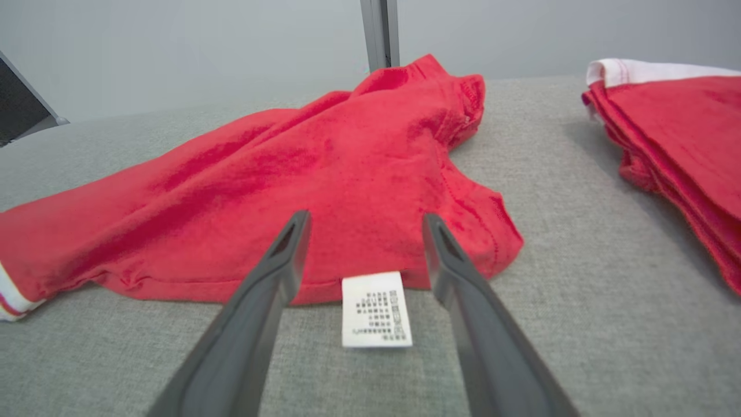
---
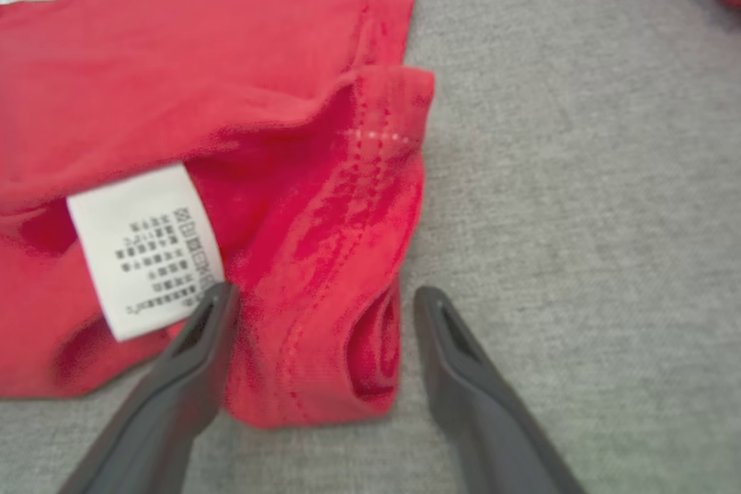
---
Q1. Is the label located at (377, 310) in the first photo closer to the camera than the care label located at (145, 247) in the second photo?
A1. no

